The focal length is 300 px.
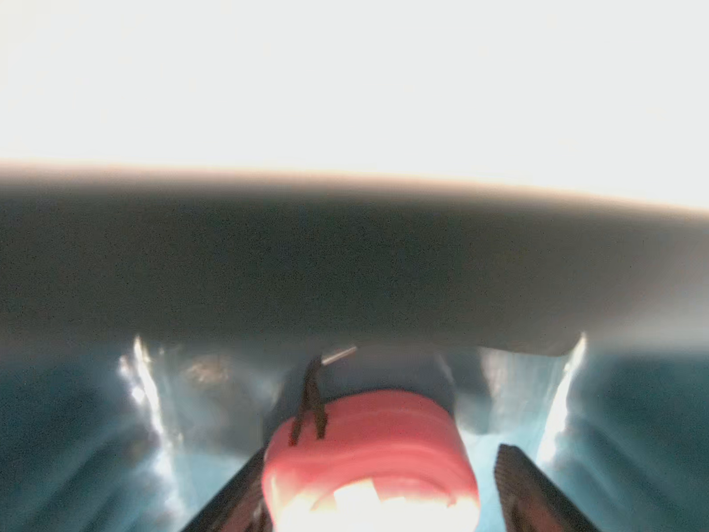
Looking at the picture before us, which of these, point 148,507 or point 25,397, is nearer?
point 25,397

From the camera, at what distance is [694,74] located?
7.3cm

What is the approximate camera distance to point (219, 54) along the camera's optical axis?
2.64 inches

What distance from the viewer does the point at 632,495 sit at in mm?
82

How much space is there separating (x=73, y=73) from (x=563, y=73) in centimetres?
10.9

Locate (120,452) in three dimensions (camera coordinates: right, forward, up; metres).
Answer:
(-0.066, 0.085, -0.049)

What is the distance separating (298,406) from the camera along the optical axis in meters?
0.09

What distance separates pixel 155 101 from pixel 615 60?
107mm

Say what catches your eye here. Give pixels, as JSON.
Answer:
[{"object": "red tape measure", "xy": [365, 442]}]

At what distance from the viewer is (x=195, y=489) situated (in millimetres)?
105

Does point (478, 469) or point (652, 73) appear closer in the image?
point (652, 73)

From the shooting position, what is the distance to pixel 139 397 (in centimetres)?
9.0

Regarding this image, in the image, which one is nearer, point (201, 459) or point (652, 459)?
point (652, 459)

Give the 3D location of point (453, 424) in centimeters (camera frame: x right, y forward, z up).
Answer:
(3.2, 9.1, -4.7)

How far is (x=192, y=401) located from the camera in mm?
93

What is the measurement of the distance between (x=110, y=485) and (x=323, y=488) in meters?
0.06

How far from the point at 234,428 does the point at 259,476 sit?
0.072ft

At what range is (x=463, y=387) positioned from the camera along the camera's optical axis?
9.7cm
